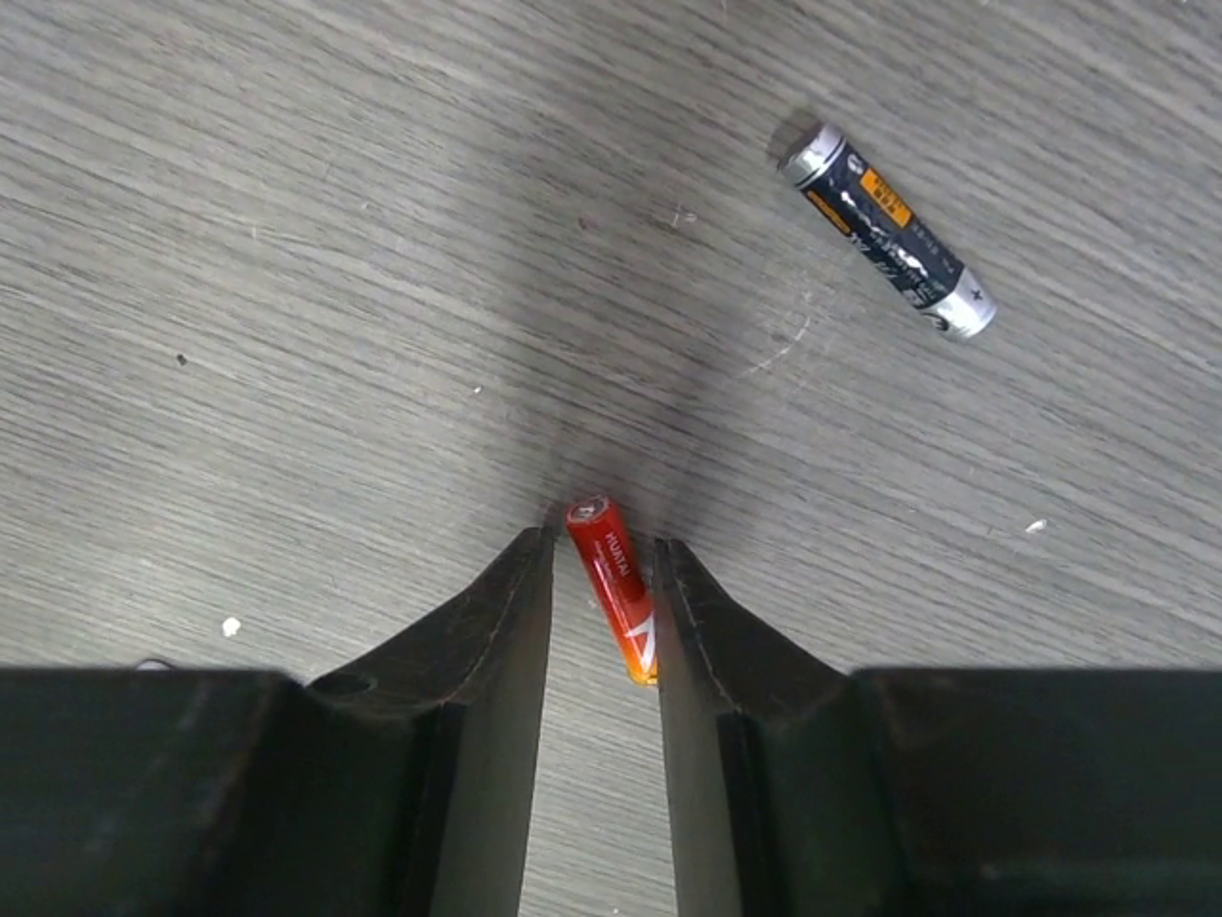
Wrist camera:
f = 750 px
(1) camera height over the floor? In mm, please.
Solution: 126
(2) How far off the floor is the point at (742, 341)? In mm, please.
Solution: 0
